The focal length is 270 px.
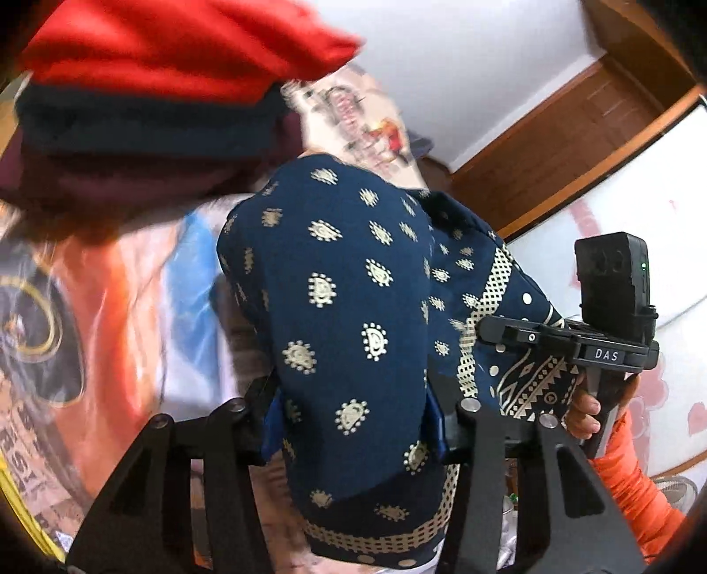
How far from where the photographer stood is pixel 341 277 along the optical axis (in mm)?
98

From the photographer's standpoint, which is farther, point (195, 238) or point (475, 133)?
point (475, 133)

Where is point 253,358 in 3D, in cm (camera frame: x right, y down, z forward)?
(-7.3, 5.3, 18.8)

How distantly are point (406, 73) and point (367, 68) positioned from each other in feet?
0.804

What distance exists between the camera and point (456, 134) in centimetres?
176.5

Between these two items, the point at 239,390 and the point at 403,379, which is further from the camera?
the point at 239,390

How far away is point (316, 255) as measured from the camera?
10.0 centimetres

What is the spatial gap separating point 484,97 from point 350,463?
214.6cm

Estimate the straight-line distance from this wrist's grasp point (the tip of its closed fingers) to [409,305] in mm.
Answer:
45

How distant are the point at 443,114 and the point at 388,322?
202.2 cm

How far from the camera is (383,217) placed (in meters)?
0.118

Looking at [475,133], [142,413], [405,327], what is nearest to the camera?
[405,327]

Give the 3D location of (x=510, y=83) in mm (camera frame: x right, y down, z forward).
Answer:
(1125, -1443, 1234)

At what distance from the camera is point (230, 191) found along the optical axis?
0.791 feet

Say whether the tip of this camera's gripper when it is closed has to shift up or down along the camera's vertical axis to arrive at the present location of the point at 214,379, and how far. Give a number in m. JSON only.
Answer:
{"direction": "down", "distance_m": 0.030}

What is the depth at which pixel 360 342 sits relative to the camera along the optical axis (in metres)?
0.092

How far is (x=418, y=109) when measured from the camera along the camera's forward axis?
4.908 ft

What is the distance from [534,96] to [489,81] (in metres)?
0.471

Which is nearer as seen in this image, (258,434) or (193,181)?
(258,434)

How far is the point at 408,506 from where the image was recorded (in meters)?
0.080

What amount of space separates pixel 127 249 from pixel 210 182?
0.316 feet

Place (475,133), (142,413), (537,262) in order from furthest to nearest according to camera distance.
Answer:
1. (475,133)
2. (537,262)
3. (142,413)

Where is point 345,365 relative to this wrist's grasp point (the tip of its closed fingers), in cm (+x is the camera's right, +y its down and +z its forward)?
(-0.2, -0.8, -4.2)

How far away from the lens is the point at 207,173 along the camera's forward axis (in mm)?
192

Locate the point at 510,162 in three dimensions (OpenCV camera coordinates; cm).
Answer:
(118.0, -92.8, 158.5)

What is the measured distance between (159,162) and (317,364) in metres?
0.199

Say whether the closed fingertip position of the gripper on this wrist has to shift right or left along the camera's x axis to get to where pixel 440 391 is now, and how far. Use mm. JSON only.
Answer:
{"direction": "right", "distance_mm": 32}
